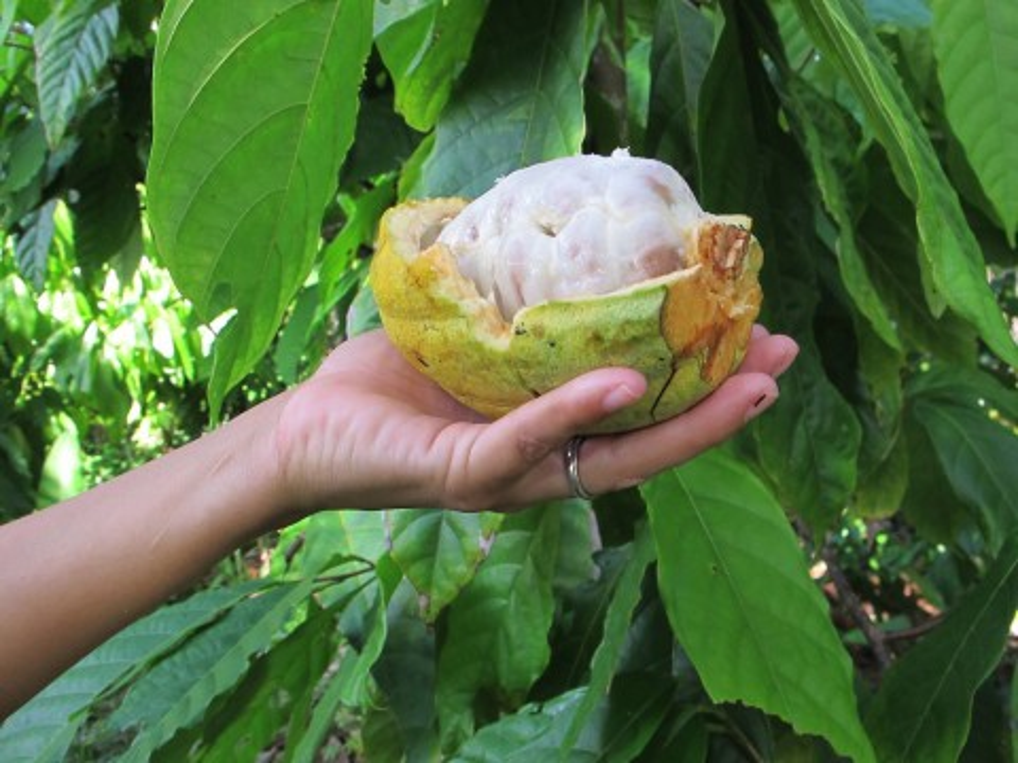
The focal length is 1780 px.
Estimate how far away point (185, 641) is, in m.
0.788
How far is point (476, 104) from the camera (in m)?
0.681
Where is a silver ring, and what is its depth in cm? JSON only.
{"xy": [575, 469], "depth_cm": 56.5}
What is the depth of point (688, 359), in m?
0.543
